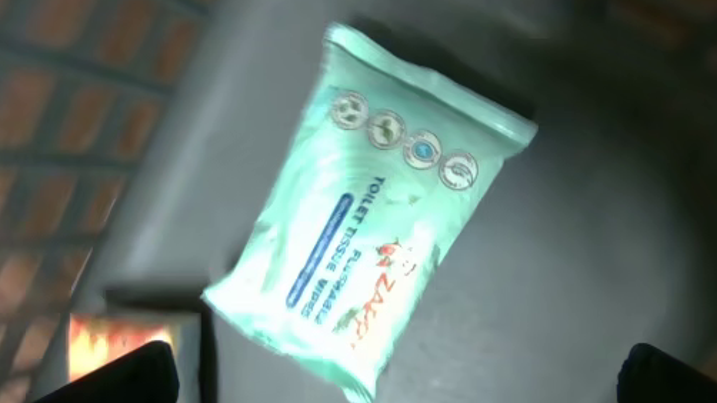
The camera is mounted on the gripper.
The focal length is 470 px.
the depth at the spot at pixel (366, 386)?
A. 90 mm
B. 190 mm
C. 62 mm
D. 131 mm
B
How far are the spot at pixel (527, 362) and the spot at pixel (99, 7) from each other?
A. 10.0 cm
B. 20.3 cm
B
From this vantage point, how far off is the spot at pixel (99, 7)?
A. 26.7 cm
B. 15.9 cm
B
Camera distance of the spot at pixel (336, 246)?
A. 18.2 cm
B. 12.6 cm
A
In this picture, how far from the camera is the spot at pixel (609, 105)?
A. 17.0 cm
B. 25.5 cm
A
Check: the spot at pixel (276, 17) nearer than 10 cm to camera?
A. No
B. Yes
A
